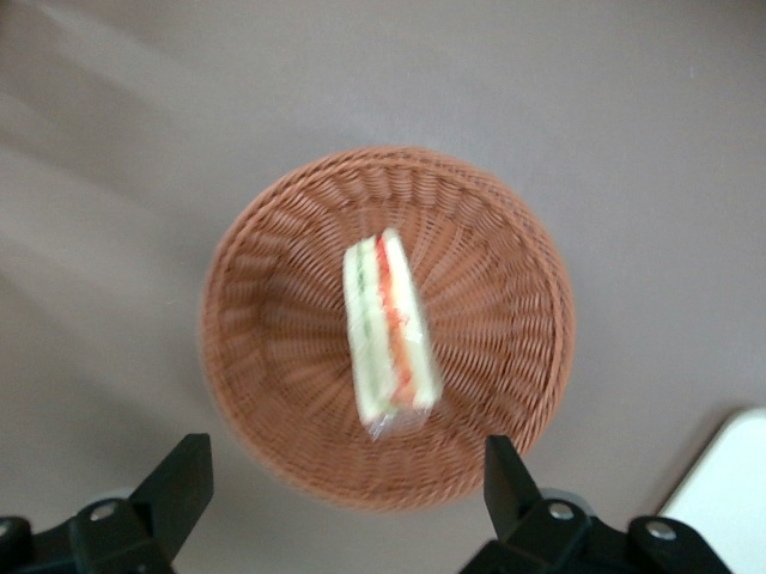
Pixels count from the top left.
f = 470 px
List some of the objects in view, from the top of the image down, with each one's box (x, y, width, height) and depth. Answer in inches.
1. brown wicker basket: [201, 147, 373, 362]; 15.6 in
2. wrapped sandwich: [344, 230, 98, 209]; 11.8 in
3. white rectangular object: [661, 409, 105, 165]; 17.1 in

